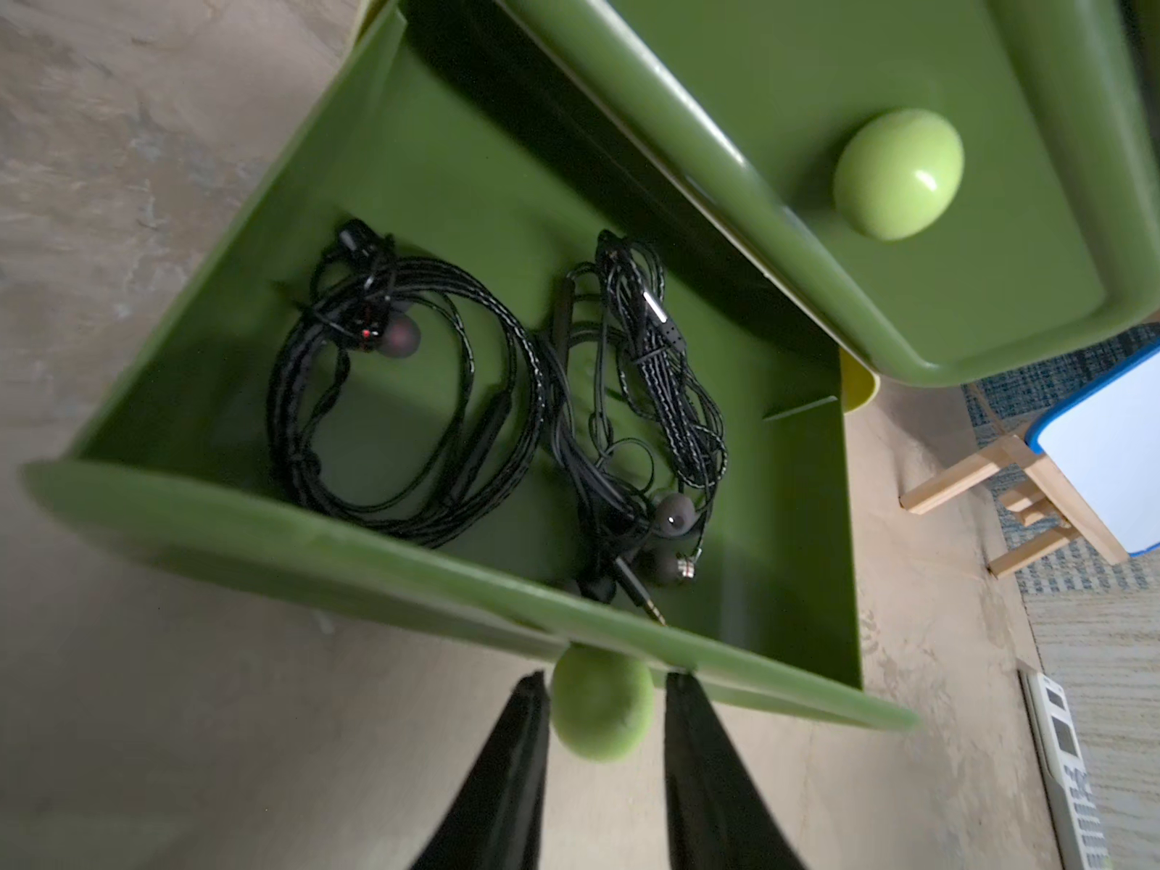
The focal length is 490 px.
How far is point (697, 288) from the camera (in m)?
0.202
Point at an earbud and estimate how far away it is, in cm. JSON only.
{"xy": [674, 515], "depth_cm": 15.7}
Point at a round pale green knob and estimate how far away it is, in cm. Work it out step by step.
Pixel: (897, 179)
Opposite edges: (856, 135), (943, 212)
Size in the image = sqrt((943 - 856)**2 + (212 - 135)**2) = 116 px
Real size ~ 2.2 cm
Depth = focal length * real size / size in the image = 490 * 2.2 / 116 = 9.3 cm
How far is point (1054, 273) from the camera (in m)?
0.120
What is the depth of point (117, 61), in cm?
11.8
